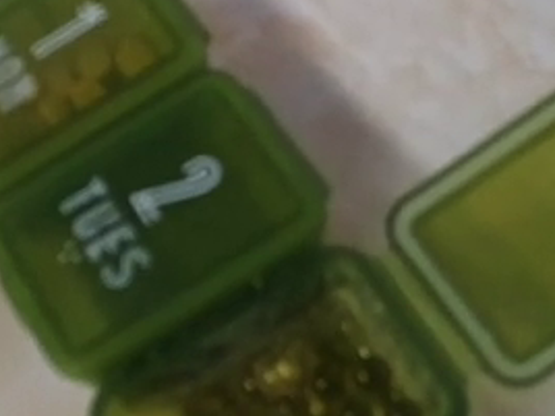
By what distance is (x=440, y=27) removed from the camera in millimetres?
168

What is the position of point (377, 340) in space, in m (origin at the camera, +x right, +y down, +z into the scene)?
(0.012, 0.016, 0.127)

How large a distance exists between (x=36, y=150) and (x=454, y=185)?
55 millimetres

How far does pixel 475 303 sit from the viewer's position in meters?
0.128

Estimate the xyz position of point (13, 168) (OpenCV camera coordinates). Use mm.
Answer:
(-35, -5, 137)

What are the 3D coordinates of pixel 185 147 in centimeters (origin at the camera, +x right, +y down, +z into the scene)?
(-1.2, -0.8, 13.5)

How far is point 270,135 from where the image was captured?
0.135 metres

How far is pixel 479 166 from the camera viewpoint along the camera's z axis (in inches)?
5.29

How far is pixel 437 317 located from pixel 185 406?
0.033 metres

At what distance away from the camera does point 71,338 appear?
0.414 feet

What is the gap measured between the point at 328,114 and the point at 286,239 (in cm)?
3.9

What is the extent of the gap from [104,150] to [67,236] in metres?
0.013

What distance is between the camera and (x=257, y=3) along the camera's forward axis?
173mm

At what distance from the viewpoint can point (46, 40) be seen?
14.4 cm

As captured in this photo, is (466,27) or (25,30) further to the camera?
(466,27)

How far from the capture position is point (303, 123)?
6.41 inches

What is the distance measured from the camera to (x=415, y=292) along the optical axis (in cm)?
13.1

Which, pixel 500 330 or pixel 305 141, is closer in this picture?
pixel 500 330

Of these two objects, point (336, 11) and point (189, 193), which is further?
point (336, 11)

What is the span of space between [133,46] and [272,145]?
0.082 feet

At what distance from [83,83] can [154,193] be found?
20 mm
